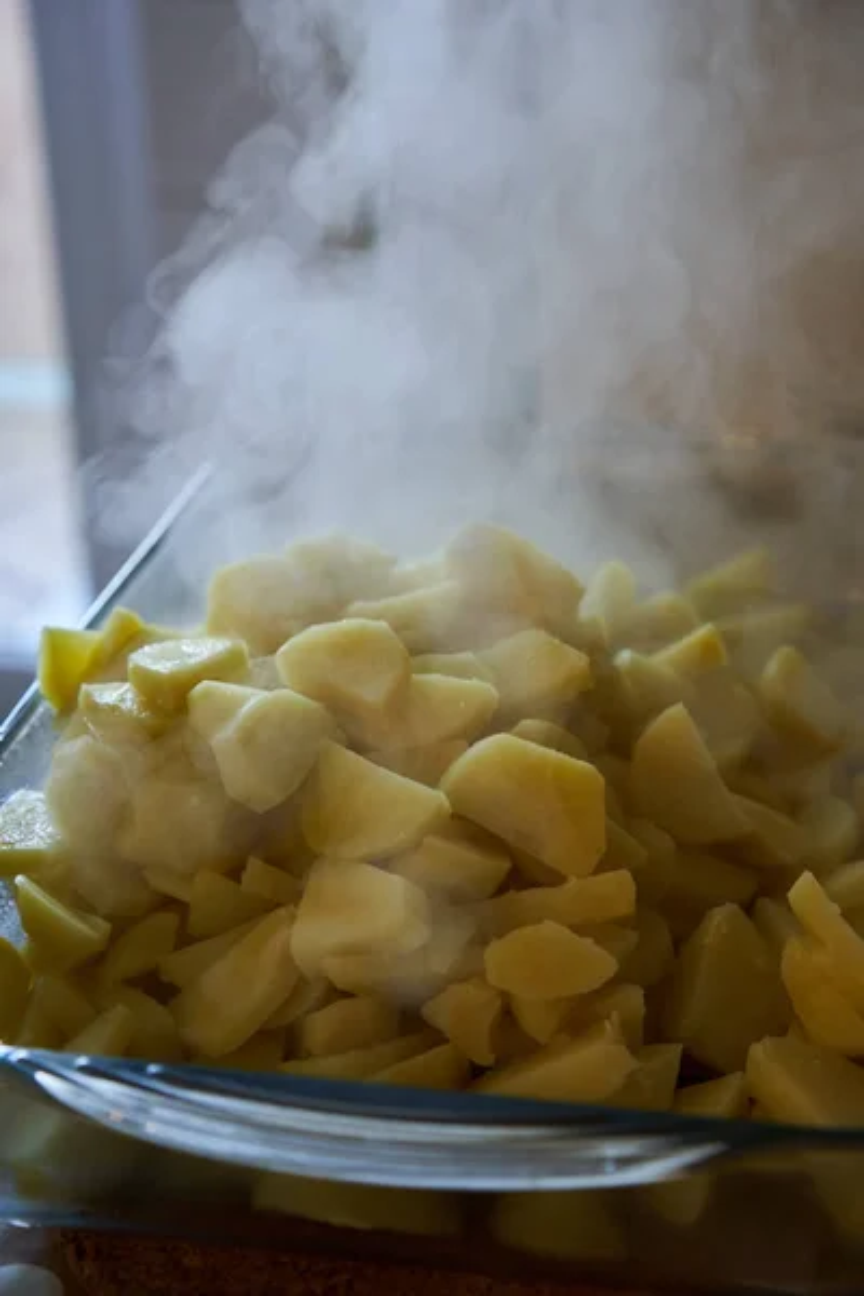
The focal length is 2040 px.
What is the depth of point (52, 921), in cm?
50.8
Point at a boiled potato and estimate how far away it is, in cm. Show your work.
Location: (532, 800)
Edge pixels: (459, 759), (603, 841)
Apparent span = √((603 - 459)² + (841 - 759)²) = 166 px
Real span ≈ 4.1 cm
Distance = focal length × real span / apparent span = 2040 × 4.1 / 166 = 50.4 cm
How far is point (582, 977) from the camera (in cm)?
48.7
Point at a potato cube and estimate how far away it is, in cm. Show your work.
Location: (724, 990)
Edge pixels: (716, 1070), (733, 906)
Apparent span = √((733 - 716)² + (1070 - 906)²) = 165 px
Real span ≈ 4.1 cm
Distance = focal length × real span / apparent span = 2040 × 4.1 / 165 = 50.7 cm
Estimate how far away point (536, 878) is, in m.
0.516
